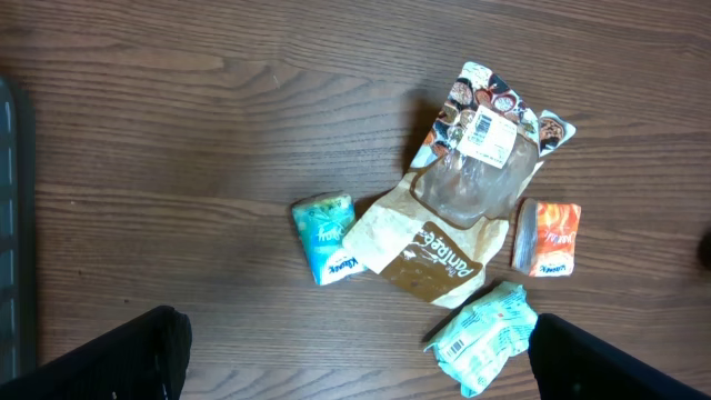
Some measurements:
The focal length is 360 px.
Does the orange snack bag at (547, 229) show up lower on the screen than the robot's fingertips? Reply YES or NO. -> NO.
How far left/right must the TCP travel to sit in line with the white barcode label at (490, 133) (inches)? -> 4.3 in right.
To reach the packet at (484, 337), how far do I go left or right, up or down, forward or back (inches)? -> 5.0 in right; 8.2 in down; 7.6 in forward.
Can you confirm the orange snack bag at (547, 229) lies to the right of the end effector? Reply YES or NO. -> YES.
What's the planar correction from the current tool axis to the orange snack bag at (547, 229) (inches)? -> 7.3 in right; 4.2 in down.
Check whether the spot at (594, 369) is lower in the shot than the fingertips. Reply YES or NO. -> YES.
